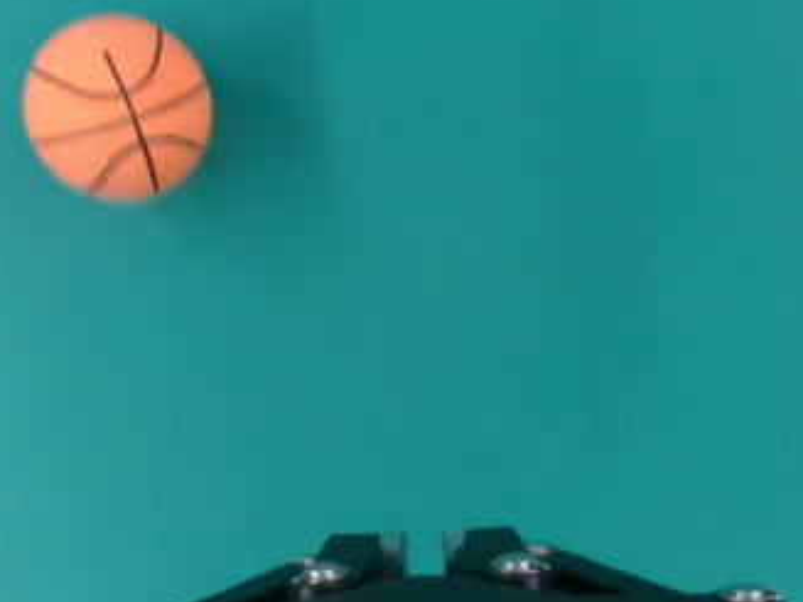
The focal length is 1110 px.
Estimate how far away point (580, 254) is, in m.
0.405
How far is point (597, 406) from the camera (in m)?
0.405
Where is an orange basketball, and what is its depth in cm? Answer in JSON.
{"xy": [114, 87], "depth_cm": 35.6}
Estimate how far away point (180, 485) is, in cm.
41.3
